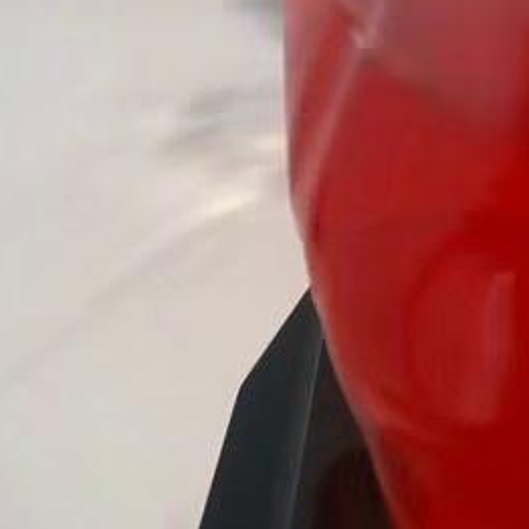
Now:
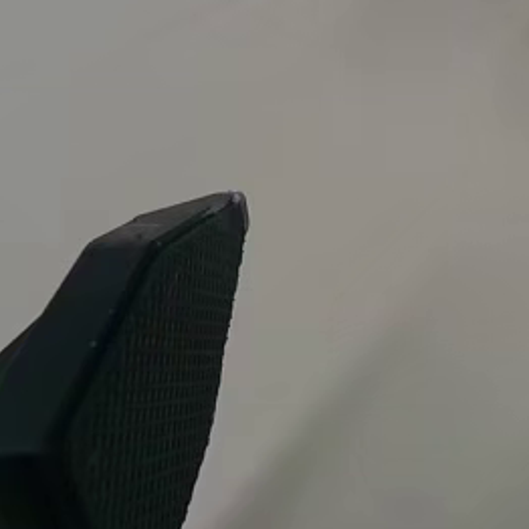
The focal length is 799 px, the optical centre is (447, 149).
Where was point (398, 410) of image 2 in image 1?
out of view
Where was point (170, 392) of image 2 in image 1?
on the gripper
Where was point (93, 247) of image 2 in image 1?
on the gripper
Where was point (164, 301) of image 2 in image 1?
on the gripper
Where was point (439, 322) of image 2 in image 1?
out of view
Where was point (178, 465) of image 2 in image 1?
on the gripper
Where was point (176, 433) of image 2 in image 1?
on the gripper
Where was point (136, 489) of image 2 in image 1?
on the gripper
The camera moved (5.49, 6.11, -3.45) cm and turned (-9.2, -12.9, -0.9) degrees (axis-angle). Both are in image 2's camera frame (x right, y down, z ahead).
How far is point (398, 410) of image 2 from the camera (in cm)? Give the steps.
In image 1: out of view, so can't triangulate
Estimated depth ≈ 17.3 cm
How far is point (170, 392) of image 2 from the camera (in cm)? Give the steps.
In image 1: it moves with the camera, so can't triangulate
Estimated depth ≈ 7.5 cm
